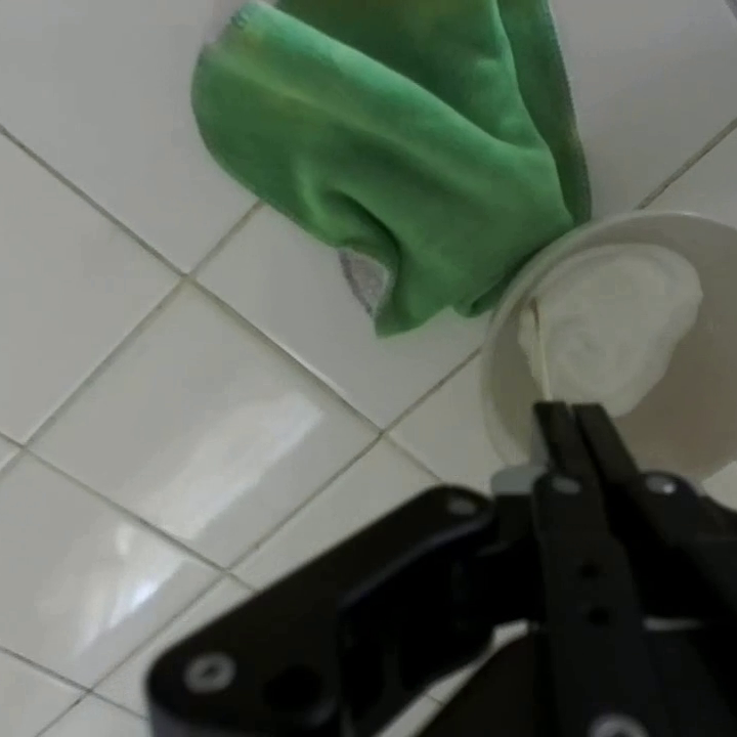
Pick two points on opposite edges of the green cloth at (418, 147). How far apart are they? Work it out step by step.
Physical span: about 12.8 cm
Opposite edges: (244, 185), (573, 114)
Span in pixels = sqrt((573 - 244)^2 + (185 - 114)^2) = 337 px
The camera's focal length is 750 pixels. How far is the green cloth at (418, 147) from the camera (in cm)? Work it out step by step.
Depth = focal length * physical span / span in pixels = 750 * 12.8 / 337 = 28.5 cm
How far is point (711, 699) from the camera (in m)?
0.084
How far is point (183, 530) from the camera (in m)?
0.367
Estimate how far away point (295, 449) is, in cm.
35.3
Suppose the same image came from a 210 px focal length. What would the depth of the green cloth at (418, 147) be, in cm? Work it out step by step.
Depth = focal length * physical span / span in pixels = 210 * 12.8 / 337 = 8.0 cm
